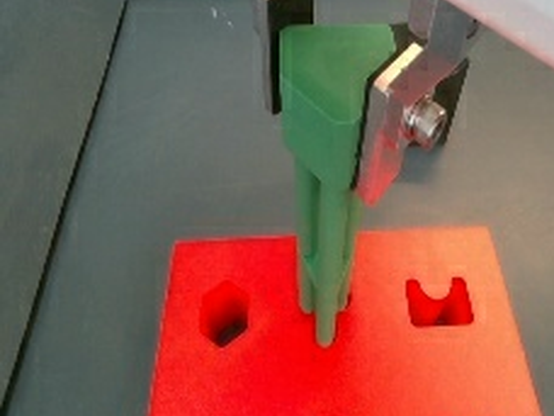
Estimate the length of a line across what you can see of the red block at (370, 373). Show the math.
Physical size: about 22.6 cm
Opposite edges: (156, 373), (528, 373)
Apparent size = 528 - 156 = 372 px
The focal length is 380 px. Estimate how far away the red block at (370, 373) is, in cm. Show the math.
Distance from the camera = focal length * physical size / apparent size = 380 * 22.6 / 372 = 23.1 cm
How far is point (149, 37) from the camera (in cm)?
46.7
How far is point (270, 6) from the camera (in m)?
0.127
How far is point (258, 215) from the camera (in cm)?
34.5
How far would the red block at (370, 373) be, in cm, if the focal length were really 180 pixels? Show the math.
Distance from the camera = focal length * physical size / apparent size = 180 * 22.6 / 372 = 10.9 cm
